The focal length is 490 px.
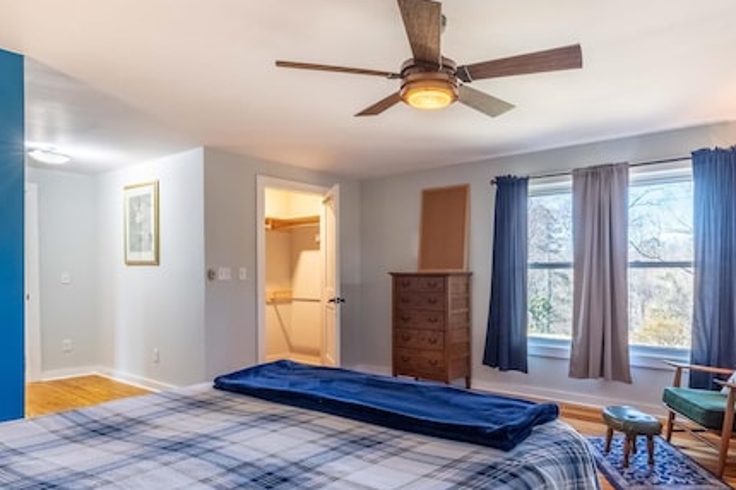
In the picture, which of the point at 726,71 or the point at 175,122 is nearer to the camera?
the point at 726,71

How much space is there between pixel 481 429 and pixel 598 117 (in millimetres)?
3003

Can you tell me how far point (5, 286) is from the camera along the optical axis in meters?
2.86

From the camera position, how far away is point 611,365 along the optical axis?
152 inches

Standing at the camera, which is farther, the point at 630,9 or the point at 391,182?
the point at 391,182

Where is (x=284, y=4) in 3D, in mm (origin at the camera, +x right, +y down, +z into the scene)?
(-347, -1056, 2334)

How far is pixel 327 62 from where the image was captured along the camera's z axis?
288 centimetres

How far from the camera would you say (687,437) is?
10.5 ft

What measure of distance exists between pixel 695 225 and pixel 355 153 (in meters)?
3.06

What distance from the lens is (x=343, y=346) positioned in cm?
591

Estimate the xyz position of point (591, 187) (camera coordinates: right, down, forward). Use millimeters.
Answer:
(1958, -496, 4083)

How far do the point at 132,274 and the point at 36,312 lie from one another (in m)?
1.13

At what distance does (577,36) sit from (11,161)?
306 cm

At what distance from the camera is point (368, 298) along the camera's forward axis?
235 inches

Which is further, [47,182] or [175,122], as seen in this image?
[47,182]

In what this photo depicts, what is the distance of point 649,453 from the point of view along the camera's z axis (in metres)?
2.66

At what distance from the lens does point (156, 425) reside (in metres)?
1.74

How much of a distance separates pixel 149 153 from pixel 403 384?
4.09m

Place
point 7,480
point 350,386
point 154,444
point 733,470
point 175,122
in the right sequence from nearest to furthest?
point 7,480 → point 154,444 → point 350,386 → point 733,470 → point 175,122

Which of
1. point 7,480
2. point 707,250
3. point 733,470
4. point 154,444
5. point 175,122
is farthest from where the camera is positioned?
point 175,122

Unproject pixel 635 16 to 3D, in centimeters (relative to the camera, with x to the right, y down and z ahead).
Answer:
(125, -106, 222)

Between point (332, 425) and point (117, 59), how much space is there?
2442 mm

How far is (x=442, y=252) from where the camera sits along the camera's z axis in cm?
521
